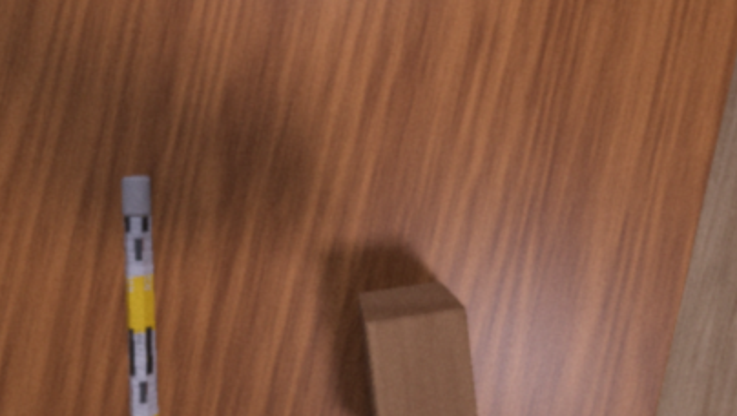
1. Quick one: depth of the pencil @ (x=141, y=360)?
~241 mm.
2. I need the actual distance from the point at (x=579, y=298) to the pencil @ (x=141, y=360), not the on-screen one.
~168 mm.
3. Can you tell how far the block @ (x=422, y=389) is from the camera?
~209 mm.
4. Distance between the point at (x=311, y=270) and the block @ (x=422, y=389) please
~67 mm.
5. Depth estimate for the point at (x=228, y=409), please.
~254 mm.
6. Find the depth of the point at (x=332, y=199).
~250 mm.
